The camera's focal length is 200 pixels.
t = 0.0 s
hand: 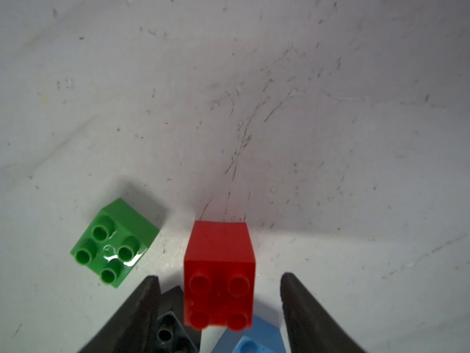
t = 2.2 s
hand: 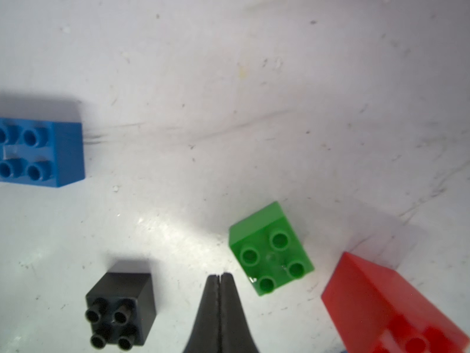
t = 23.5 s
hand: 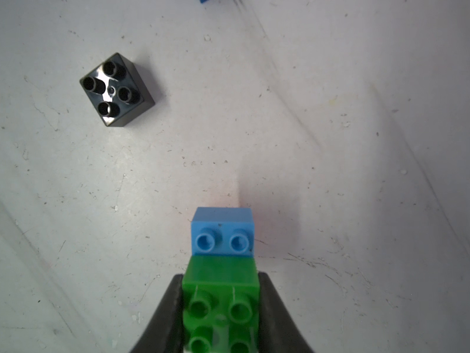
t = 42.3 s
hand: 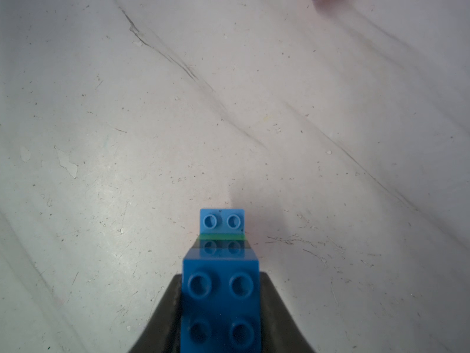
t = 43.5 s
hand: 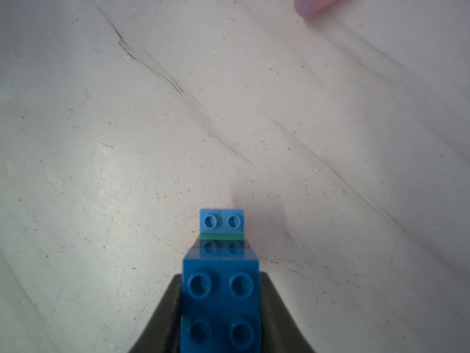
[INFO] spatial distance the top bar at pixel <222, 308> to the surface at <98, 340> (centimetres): 19.4
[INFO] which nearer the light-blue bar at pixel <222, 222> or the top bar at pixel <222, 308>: top bar
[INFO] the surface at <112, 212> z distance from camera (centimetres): 18.9
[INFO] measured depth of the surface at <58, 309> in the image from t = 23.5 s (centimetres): 17.2
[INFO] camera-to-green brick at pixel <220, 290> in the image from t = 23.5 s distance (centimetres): 7.4
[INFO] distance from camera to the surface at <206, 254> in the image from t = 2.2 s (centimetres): 12.3
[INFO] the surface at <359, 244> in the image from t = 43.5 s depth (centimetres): 20.1
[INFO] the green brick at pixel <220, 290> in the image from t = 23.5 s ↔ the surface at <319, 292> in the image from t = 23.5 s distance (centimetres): 13.6
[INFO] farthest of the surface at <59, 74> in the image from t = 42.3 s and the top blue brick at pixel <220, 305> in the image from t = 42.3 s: surface at <59, 74> in the image from t = 42.3 s
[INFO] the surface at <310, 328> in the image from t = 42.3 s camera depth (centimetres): 19.0
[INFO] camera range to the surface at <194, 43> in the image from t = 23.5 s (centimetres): 13.3
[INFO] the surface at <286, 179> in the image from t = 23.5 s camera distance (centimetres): 15.4
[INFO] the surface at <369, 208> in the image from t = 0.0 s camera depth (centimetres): 12.9
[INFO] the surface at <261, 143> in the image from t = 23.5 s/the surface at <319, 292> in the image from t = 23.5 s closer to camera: surface at <261, 143> in the image from t = 23.5 s
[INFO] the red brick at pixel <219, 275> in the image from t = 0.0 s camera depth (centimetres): 8.8
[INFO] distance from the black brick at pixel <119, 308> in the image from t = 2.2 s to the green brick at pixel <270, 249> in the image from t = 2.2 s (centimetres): 8.9
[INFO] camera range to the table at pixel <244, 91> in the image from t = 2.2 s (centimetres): 10.4
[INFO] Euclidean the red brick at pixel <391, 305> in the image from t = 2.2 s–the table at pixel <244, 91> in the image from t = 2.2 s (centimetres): 10.8
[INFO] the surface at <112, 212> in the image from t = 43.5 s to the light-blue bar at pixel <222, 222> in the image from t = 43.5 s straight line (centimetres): 13.4
